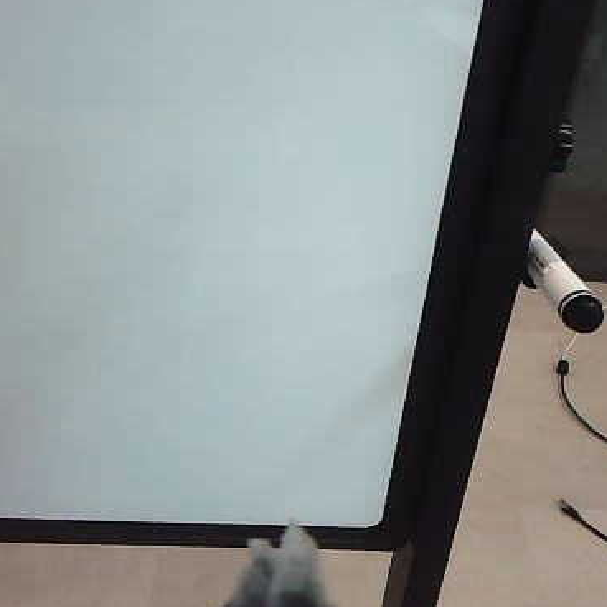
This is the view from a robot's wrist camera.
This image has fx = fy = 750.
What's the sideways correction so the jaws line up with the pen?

87 mm to the right

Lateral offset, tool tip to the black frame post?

60 mm to the right

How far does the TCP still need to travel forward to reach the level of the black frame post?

209 mm

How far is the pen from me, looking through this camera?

286 mm

